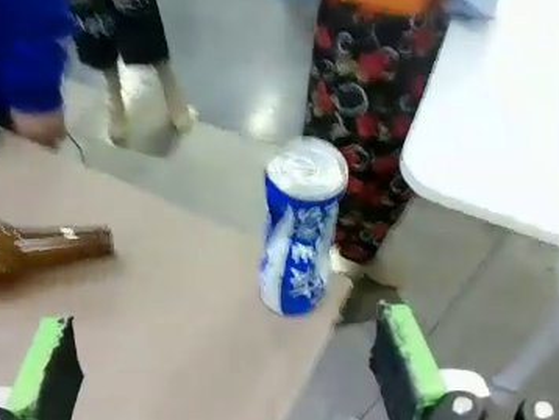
Question: camera to the blue can at 303,227 longer than camera to the spot at 205,302?
Answer: no

Question: camera to the spot at 77,298 longer than camera to the spot at 420,269?
Answer: no

Question: camera to the spot at 319,402 longer than camera to the spot at 234,380?
Answer: yes

Question: camera to the spot at 255,294 longer than camera to the spot at 311,405?
Answer: no

Question: Please give distance of the blue can at 303,227 from the spot at 205,302. Use cm.
Answer: 11.2

Question: How far is the spot at 77,298 located from the spot at 319,402, in cm?
Answer: 97.0

